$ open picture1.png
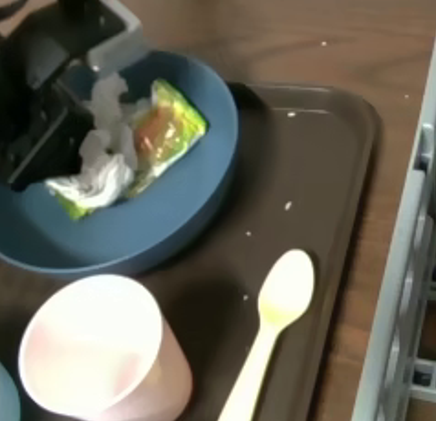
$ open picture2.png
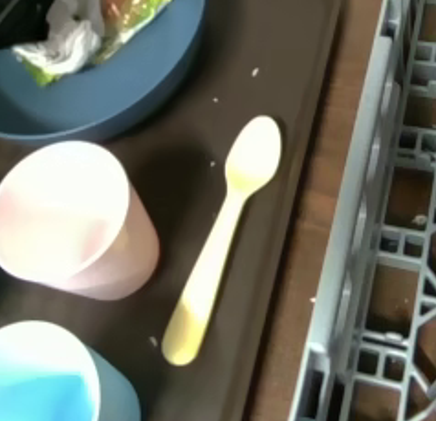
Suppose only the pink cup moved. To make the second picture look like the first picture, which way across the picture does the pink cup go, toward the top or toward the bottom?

Toward the bottom

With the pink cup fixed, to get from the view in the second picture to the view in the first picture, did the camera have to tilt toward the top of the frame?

Yes

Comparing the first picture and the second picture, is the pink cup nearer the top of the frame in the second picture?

Yes

